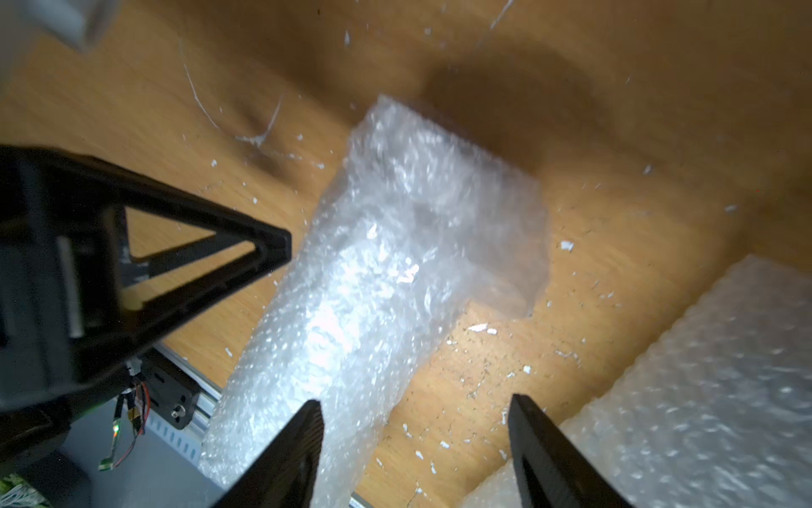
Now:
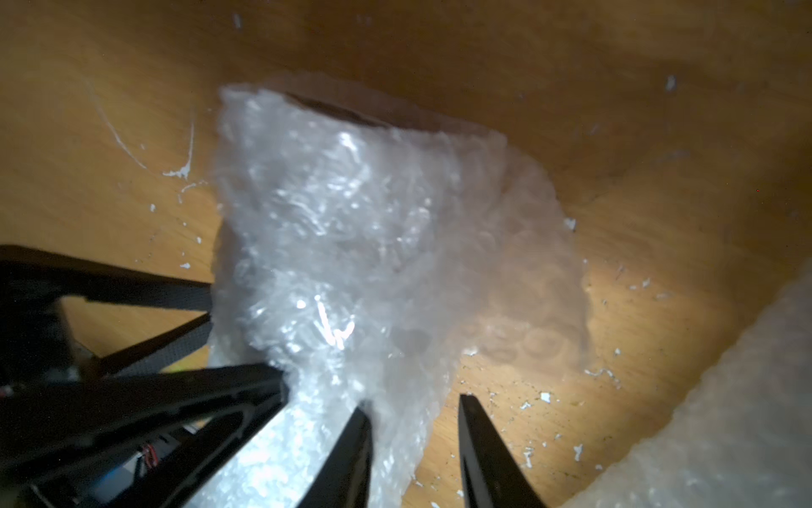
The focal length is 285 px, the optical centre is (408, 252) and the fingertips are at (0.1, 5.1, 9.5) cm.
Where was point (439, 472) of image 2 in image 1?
[428, 425]
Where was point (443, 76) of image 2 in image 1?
[503, 124]
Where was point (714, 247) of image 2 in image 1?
[655, 277]
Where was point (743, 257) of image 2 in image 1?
[670, 287]
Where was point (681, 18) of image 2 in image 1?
[659, 132]
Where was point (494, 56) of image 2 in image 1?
[543, 122]
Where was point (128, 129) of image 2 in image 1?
[210, 92]
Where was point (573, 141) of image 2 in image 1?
[581, 191]
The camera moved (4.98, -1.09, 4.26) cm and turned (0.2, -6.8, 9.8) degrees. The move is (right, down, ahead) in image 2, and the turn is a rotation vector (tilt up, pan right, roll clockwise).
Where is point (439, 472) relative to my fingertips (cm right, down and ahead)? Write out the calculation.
Same point in image 1: (428, 425)
Lens distortion: small
Corrected for the turn = (428, 425) rotated by (-0.2, 6.8, -9.8) degrees = (493, 421)
Parallax in x = 493 - 439 = 54 px
Pixels from centre = 493 - 408 = 85 px
Depth = (focal length * move right - pixels from centre * move ahead) / parallax = (285 * 4.98 - 85 * 4.26) / 54 = (1419.3 - 362.1) / 54 = 1057.2 / 54 = 19.6 cm
Right of the camera ≈ 2.1 cm
Down from the camera ≈ 14.1 cm
From the fingertips = (right, down, depth) - fingertips = (2.1, 14.1, 19.6) - (0.1, 5.1, 9.5) = (2.0, 9.0, 10.1) cm
If I closed now, would that point be between the fingertips? no
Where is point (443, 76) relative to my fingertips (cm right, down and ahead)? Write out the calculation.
Same point in image 1: (503, 124)
Lens distortion: small
Corrected for the turn = (503, 124) rotated by (-0.2, 6.8, -9.8) degrees = (517, 102)
Parallax in x = 517 - 443 = 74 px
Pixels from centre = 517 - 408 = 109 px
Depth = (focal length * move right - pixels from centre * move ahead) / parallax = (285 * 4.98 - 109 * 4.26) / 74 = (1419.3 - 464.34) / 74 = 954.96 / 74 = 12.9 cm
Right of the camera ≈ 1.6 cm
Down from the camera ≈ -7.4 cm
From the fingertips = (right, down, depth) - fingertips = (1.6, -7.4, 12.9) - (0.1, 5.1, 9.5) = (1.5, -12.5, 3.4) cm
If I closed now, would that point be between the fingertips? no
